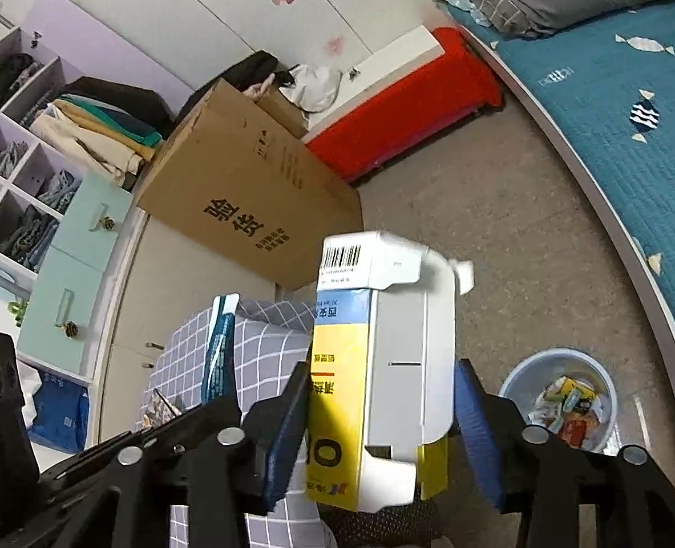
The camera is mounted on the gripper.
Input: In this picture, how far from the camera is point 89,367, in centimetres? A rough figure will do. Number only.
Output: 90
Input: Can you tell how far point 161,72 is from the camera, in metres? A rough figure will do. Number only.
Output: 1.30
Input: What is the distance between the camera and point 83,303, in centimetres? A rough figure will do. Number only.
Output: 95
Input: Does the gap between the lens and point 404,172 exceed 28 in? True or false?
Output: True.
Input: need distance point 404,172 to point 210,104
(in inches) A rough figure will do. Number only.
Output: 34
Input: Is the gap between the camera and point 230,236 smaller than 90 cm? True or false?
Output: False.
